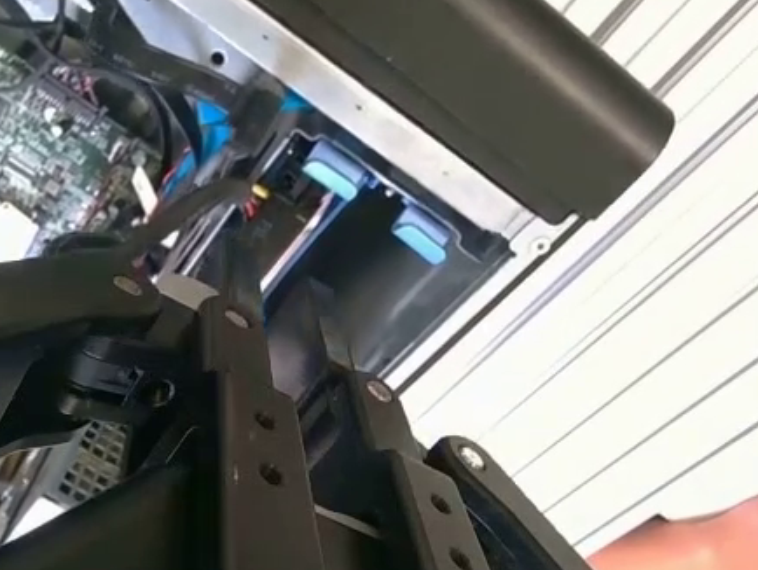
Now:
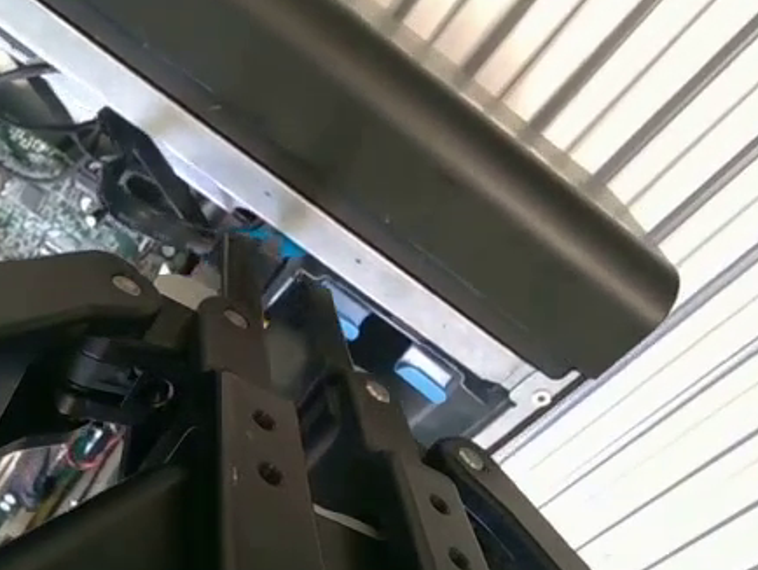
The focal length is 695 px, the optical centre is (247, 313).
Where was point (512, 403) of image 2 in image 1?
[512, 253]
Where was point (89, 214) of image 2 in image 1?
[55, 124]
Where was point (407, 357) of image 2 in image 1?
[405, 219]
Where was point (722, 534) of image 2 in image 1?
[682, 422]
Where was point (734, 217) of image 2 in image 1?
[698, 103]
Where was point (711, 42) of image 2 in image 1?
out of view
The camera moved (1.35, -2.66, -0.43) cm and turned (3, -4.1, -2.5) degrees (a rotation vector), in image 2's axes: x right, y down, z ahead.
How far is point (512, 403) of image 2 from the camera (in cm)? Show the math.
In image 1: (512, 253)
Lens distortion: small
With the camera's turn undone = (512, 253) rotated by (-3, 4.1, 2.5) degrees = (571, 301)
Parallax in y = 301 - 403 = -102 px
Pixels from centre = 301 - 313 = -12 px
Depth = (focal length * move down - pixels from centre * move ahead) / parallax = (695 * (-2.66) - (-12) * (-0.43)) / (-102) = (-1848.7 - 5.16) / (-102) = -1853.86 / (-102) = 18.2 cm
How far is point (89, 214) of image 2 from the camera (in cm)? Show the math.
In image 1: (55, 124)
Lens distortion: small
With the camera's turn undone = (55, 124) rotated by (-3, 4.1, 2.5) degrees = (117, 158)
Parallax in y = 158 - 214 = -56 px
Pixels from centre = 158 - 313 = -155 px
Depth = (focal length * move down - pixels from centre * move ahead) / parallax = (695 * (-2.66) - (-155) * (-0.43)) / (-56) = (-1848.7 - 66.65) / (-56) = -1915.35 / (-56) = 34.2 cm
